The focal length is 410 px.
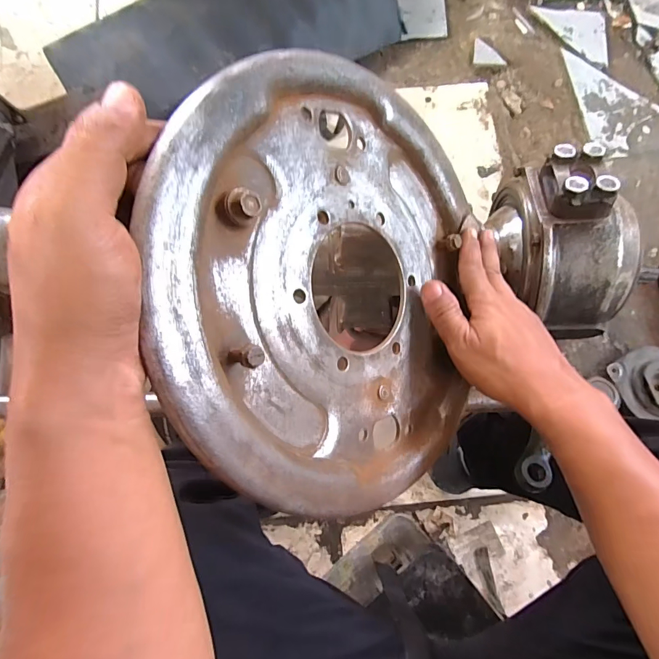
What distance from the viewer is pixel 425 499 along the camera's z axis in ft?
2.25

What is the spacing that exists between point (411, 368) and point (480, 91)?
0.77 m

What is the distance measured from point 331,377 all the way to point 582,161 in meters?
0.30

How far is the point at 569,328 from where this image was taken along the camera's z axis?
0.42m

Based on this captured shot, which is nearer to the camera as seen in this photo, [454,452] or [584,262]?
[584,262]

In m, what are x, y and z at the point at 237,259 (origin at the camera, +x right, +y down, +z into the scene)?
(-0.053, -0.040, 0.237)

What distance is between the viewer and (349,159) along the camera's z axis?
29.2 cm

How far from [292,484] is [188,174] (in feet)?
0.58

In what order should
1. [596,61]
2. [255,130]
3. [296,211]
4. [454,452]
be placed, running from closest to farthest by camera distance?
[255,130], [296,211], [454,452], [596,61]

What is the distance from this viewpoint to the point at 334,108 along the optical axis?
0.925 feet

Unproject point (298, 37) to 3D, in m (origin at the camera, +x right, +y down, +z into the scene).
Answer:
(-0.056, -0.523, 0.735)

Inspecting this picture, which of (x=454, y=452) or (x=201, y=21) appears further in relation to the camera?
(x=201, y=21)

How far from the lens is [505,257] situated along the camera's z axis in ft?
1.39

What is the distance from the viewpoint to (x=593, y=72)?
0.84m

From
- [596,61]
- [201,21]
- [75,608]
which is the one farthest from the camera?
[596,61]

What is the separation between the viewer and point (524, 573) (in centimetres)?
66.2

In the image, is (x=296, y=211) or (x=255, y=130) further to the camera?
(x=296, y=211)

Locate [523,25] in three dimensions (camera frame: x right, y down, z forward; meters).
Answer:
(0.418, -0.655, 0.887)

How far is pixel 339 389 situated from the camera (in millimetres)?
282

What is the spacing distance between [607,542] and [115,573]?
11.10 inches

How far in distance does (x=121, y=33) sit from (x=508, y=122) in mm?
745

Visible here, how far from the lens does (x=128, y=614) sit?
17.1 centimetres

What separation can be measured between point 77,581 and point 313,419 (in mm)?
145
